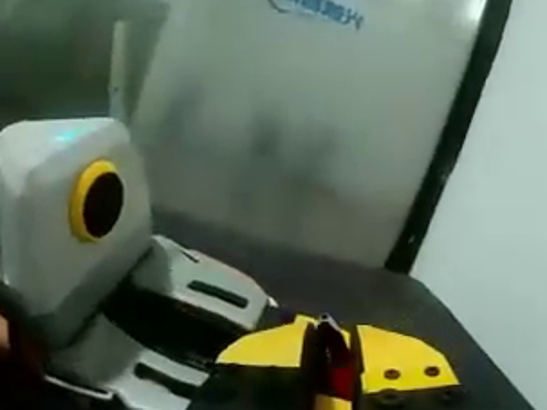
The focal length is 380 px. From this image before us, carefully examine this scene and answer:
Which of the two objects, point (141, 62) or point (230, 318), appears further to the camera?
point (141, 62)

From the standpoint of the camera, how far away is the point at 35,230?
98 mm

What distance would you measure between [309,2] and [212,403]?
2.890ft

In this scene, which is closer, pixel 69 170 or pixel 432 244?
pixel 69 170

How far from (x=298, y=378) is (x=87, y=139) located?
0.095 meters

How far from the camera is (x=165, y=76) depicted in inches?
32.86

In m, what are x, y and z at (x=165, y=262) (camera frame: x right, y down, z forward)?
(-0.050, 0.027, 0.170)

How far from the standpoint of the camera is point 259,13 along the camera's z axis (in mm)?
795

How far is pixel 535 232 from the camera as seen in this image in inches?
22.26

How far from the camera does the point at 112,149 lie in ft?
0.409

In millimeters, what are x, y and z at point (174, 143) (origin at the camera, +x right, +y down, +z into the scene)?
(-239, -140, 887)

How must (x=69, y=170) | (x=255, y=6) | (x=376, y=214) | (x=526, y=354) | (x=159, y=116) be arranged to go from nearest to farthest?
(x=69, y=170), (x=526, y=354), (x=255, y=6), (x=159, y=116), (x=376, y=214)

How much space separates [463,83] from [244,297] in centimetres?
92.3

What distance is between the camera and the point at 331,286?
2.378ft

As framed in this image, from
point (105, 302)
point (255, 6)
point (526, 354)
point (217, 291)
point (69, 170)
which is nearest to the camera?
point (69, 170)

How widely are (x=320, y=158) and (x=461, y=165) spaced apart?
0.351 meters

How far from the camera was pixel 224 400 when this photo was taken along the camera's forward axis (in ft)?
0.246

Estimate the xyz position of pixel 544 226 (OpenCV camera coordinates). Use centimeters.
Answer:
(46.3, 5.4, 54.6)

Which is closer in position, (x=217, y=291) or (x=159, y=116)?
(x=217, y=291)

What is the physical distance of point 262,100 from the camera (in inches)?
33.97

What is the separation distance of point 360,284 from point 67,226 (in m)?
0.722

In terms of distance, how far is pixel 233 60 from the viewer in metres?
0.829

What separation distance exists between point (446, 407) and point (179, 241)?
0.656m
